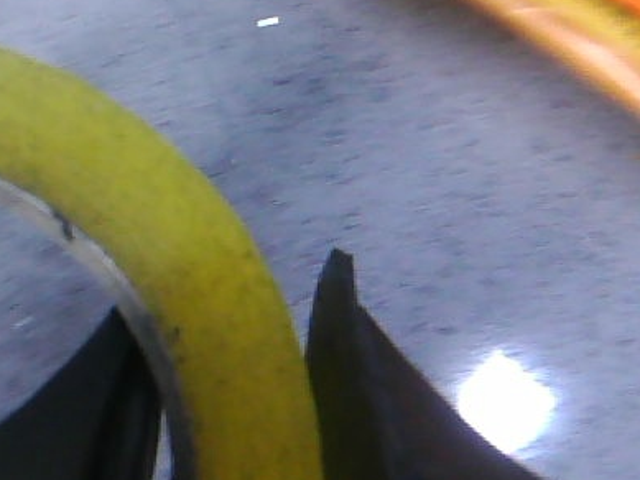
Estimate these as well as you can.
| depth at the surface at x=287, y=350 | 10.1 cm. |
| closer one (the surface at x=254, y=50, the surface at x=137, y=242) | The surface at x=137, y=242. |
| sensor-to-surface at x=25, y=365 distance | 27.1 cm. |
| distance from camera to the surface at x=509, y=64 | 28.1 cm. |
| depth reading for the surface at x=186, y=9 | 28.5 cm. |
| the surface at x=76, y=474 distance to camera | 7.2 cm. |
